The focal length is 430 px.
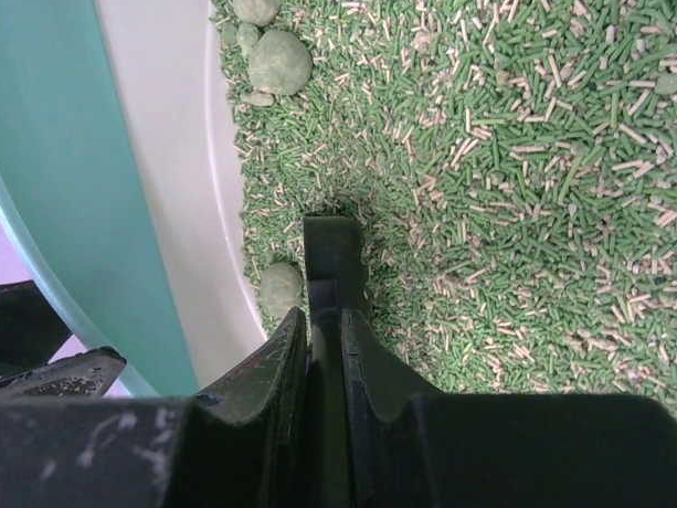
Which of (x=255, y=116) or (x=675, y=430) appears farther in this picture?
(x=255, y=116)

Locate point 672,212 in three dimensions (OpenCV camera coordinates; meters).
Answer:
(0.101, -0.013, 0.129)

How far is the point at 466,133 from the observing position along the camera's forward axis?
0.520ft

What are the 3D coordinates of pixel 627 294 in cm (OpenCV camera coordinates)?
(10.0, 1.4, 14.8)

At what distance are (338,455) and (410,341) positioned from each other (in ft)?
0.481

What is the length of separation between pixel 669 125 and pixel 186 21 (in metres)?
0.234

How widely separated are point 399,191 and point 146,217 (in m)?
0.136

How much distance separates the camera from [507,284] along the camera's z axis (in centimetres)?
17.5

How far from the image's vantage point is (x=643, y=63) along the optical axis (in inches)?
4.75

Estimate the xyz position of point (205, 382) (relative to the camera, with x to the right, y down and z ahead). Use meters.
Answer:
(-0.079, 0.077, 0.258)

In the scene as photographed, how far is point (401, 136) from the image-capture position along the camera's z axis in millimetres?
183

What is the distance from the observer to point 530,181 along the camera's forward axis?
153 mm

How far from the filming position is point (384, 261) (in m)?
0.221

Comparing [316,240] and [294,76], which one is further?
[294,76]

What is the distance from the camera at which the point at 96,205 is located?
0.206 m

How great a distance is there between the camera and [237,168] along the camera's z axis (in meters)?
0.263

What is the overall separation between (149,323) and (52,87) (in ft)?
0.389

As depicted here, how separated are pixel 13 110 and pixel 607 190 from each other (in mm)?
227

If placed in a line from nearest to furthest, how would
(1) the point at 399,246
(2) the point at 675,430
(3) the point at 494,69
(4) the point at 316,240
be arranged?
(2) the point at 675,430 < (3) the point at 494,69 < (4) the point at 316,240 < (1) the point at 399,246

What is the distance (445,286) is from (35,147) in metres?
0.188

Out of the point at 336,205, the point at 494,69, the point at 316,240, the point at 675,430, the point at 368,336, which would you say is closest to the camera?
the point at 675,430

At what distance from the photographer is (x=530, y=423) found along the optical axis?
3.3 cm

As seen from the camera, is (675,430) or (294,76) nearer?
(675,430)
